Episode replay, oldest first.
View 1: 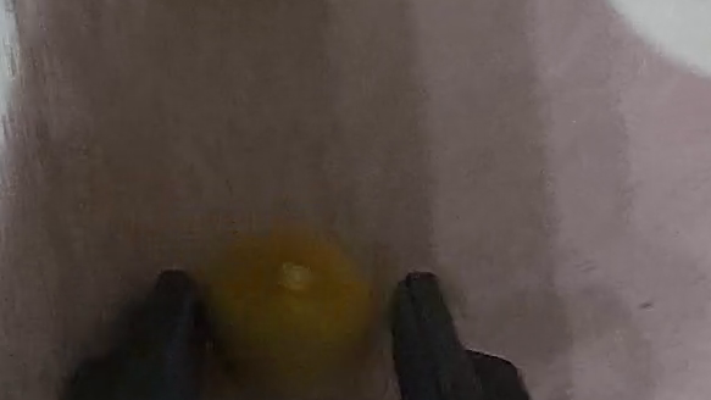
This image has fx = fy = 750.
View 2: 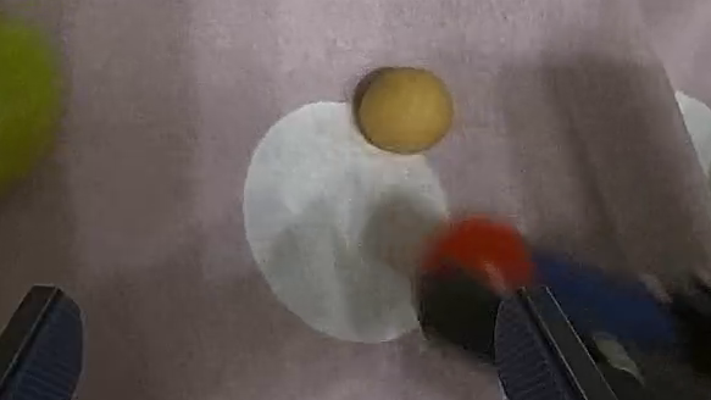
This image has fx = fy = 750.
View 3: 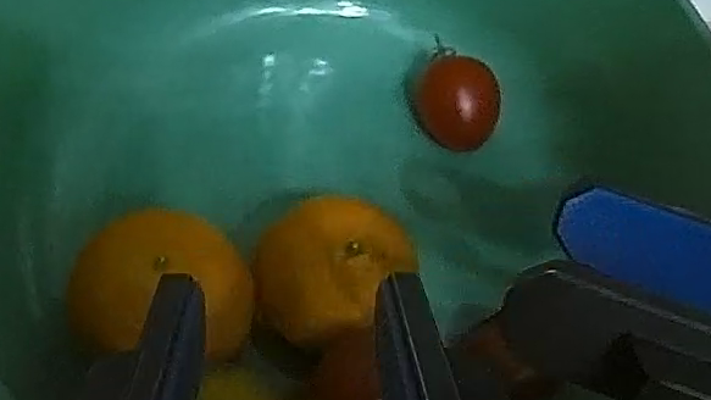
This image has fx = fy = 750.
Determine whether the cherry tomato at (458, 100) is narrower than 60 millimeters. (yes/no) Yes
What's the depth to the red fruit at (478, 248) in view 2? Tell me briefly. I'd say 174 millimeters.
